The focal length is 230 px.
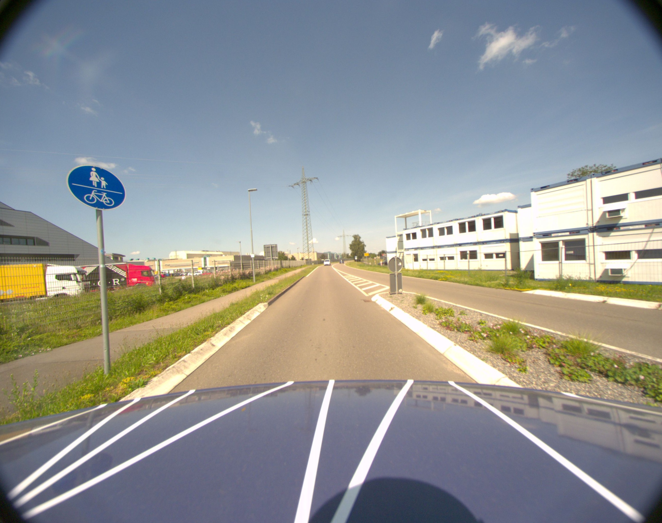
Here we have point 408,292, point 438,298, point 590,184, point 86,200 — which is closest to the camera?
point 86,200

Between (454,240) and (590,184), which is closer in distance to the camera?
(590,184)

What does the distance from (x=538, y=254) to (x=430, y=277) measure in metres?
6.16

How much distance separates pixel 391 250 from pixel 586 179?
3020 cm

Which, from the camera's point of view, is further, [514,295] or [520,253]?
[520,253]

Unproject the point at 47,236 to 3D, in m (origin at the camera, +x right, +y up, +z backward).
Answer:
(-71.06, 6.93, -58.03)

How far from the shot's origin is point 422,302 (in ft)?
23.2

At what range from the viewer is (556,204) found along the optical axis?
13134mm

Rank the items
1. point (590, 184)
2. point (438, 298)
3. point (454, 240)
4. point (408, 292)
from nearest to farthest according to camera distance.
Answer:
point (438, 298)
point (408, 292)
point (590, 184)
point (454, 240)

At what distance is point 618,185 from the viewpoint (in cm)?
1119

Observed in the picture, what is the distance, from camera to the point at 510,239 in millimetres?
21052

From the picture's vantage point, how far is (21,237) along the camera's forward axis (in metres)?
53.4

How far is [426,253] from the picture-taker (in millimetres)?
28562

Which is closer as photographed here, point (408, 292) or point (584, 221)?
point (408, 292)

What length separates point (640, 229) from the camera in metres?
10.7

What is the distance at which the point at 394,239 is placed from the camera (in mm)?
41285

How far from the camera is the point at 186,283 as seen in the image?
11879 millimetres

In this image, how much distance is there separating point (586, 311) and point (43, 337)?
14164 millimetres

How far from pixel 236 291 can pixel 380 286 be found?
8.93 metres

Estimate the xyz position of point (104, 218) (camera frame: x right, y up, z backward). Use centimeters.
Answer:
(-316, 63, -322)

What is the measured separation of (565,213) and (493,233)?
950 cm

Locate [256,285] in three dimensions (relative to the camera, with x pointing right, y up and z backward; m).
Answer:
(-6.19, -1.74, -19.04)

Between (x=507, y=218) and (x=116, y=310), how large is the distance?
2716cm
